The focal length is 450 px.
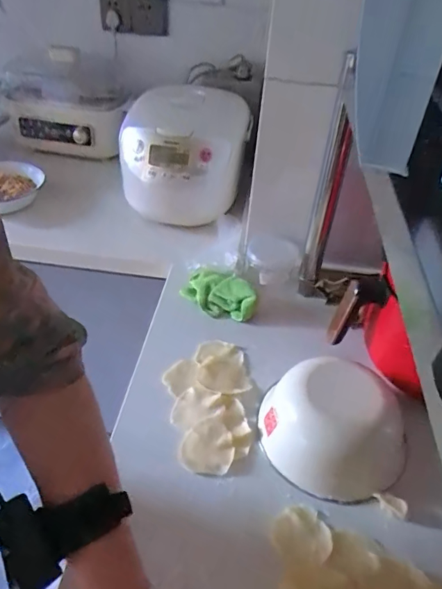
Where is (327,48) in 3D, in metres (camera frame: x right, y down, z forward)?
(0.130, -0.298, 0.551)

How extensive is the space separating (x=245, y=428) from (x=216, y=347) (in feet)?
0.520

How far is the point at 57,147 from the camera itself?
4.049 feet

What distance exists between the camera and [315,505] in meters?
0.542

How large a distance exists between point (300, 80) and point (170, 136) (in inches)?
11.86

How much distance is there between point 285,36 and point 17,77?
0.924m

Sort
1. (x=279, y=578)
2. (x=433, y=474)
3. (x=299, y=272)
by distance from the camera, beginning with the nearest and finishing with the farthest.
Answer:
1. (x=279, y=578)
2. (x=433, y=474)
3. (x=299, y=272)

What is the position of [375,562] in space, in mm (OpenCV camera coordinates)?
(166, 288, 488)

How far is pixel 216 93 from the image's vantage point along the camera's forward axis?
3.500ft

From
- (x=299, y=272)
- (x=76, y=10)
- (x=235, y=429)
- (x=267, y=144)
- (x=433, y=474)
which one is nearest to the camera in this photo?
(x=433, y=474)

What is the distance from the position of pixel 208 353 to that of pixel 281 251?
0.249 meters

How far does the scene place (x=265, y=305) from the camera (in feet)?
2.885

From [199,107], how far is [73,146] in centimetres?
36.6

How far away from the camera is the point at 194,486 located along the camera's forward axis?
1.807 feet

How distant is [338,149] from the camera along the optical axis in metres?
0.695

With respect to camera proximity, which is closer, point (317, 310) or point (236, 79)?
point (317, 310)

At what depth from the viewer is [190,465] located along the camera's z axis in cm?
57.0

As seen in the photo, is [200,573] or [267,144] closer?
[200,573]

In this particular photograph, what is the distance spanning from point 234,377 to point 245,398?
3.9cm

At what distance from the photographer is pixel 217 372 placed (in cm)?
67.3

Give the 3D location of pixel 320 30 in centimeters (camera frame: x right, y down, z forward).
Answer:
(11.8, -31.4, 54.0)

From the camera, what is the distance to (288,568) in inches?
18.97
